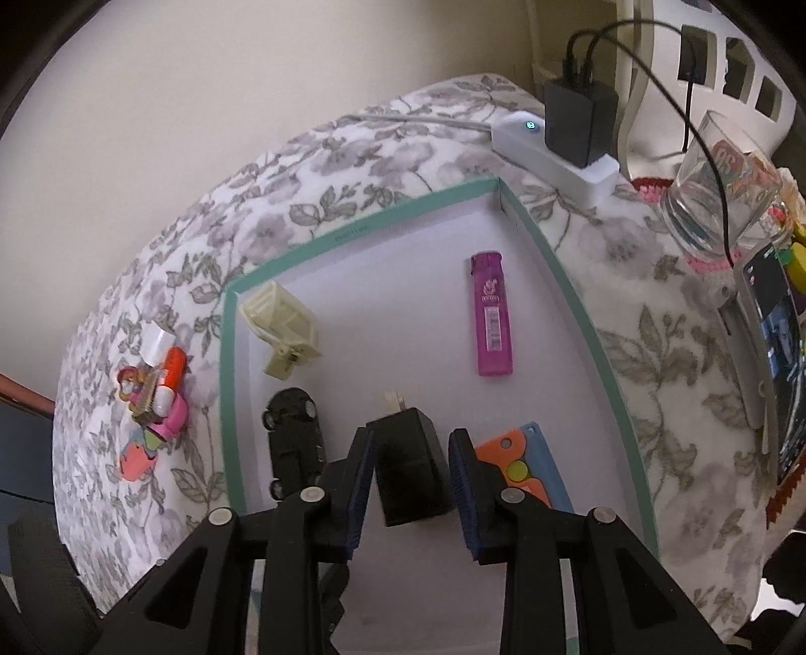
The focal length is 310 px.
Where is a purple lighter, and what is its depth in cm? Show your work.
Location: (493, 342)
Endpoints: (475, 314), (508, 312)
Size in the image = sqrt((508 - 475)**2 + (314 - 312)**2) = 33 px
Actual size ~ 1.9 cm
Depth = focal length * actual size / size in the image = 310 * 1.9 / 33 = 17.8 cm
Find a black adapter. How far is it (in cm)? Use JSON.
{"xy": [586, 133], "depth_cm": 14.1}
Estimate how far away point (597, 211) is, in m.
0.19
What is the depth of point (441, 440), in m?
0.17
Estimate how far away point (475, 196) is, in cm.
19.8
